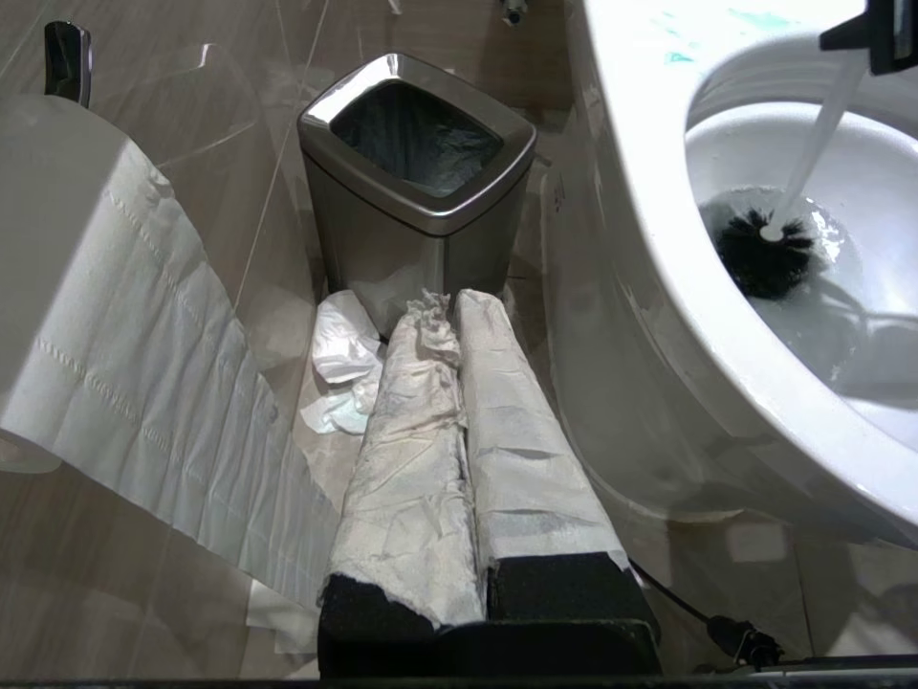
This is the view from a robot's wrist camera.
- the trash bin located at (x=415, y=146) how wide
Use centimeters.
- It's about 25.4 centimeters across.
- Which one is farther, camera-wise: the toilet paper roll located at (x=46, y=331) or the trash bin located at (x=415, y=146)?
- That would be the trash bin.
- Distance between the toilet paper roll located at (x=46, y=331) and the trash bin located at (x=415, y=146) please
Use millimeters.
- Roughly 643 millimeters.
